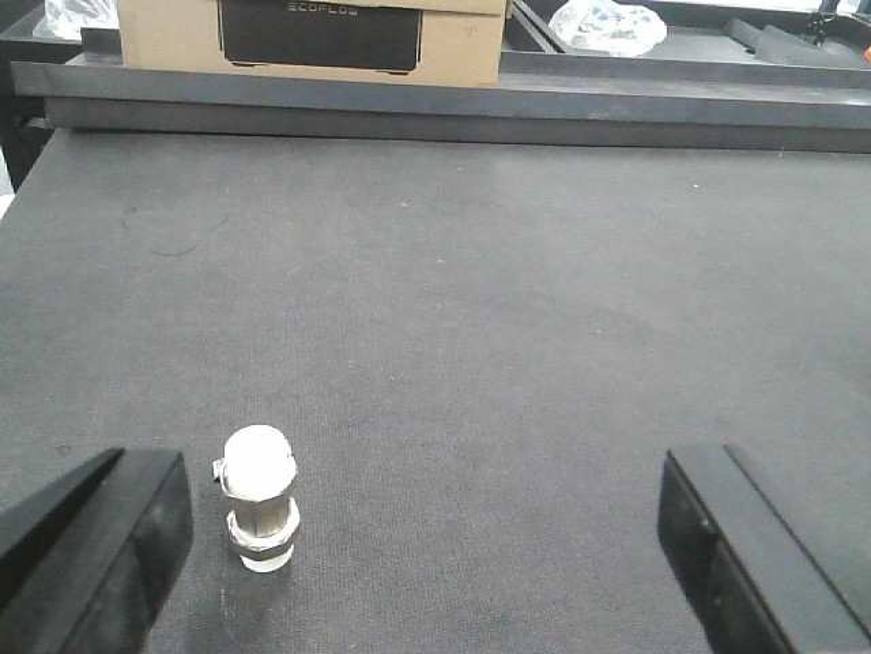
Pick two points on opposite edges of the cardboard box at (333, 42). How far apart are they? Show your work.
Real size ≈ 45.2 cm
Endpoints: (123, 42), (500, 42)
Size in pixels = 500 - 123 = 377 px
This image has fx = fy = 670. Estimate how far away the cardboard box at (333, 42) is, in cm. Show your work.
Distance from the camera = focal length × real size / size in pixels = 670 × 45.2 / 377 = 80.3 cm
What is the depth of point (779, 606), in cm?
7.4
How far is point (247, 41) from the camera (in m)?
0.804
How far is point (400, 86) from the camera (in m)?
0.837
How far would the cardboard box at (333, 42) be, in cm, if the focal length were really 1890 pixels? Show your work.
Distance from the camera = focal length × real size / size in pixels = 1890 × 45.2 / 377 = 226.6 cm
